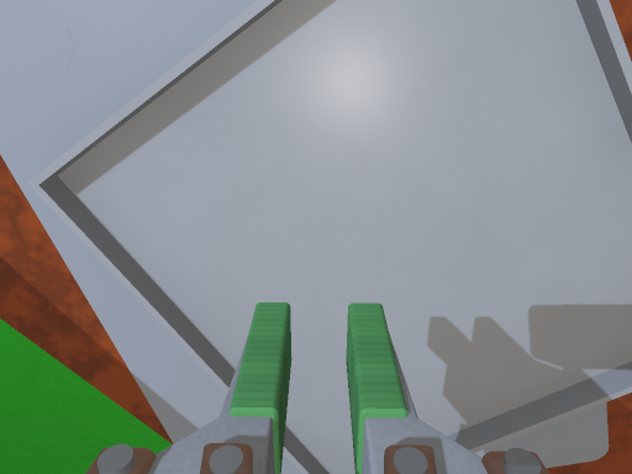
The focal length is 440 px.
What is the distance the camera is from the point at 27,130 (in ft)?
0.645

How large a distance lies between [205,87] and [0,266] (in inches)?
5.75

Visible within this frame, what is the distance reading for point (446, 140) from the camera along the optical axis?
187 millimetres

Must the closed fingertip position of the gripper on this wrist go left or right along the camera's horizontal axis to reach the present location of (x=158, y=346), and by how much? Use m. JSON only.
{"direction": "left", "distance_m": 0.087}

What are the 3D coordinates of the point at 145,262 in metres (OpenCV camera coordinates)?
(-0.084, 0.012, 0.218)

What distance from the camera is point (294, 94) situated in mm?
182

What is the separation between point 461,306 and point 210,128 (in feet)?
0.477

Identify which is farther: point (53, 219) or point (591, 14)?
point (53, 219)

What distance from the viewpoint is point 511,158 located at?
0.618 feet

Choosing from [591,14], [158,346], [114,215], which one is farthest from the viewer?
[158,346]

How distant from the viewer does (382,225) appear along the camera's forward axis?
0.669 ft

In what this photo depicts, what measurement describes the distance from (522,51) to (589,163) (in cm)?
5.7

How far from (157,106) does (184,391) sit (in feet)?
0.527

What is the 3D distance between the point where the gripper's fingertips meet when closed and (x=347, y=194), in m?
0.104

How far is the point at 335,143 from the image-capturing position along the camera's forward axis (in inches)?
7.46

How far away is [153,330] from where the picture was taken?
239 mm

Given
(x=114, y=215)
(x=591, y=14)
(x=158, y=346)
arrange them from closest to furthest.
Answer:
(x=591, y=14)
(x=114, y=215)
(x=158, y=346)

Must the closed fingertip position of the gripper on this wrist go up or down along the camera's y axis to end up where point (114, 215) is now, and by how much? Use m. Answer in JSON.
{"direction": "up", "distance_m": 0.033}

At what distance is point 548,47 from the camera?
0.170 metres

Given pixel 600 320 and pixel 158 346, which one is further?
pixel 158 346

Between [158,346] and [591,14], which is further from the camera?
[158,346]

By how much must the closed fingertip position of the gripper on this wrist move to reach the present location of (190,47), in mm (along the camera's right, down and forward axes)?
(-51, -99, 75)

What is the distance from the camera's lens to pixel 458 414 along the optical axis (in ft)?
0.818

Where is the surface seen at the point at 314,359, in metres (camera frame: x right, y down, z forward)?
(-0.001, 0.066, 0.238)

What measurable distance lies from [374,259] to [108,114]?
0.445ft

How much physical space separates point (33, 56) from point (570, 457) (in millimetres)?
347

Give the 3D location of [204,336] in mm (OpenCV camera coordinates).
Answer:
(-59, 53, 235)
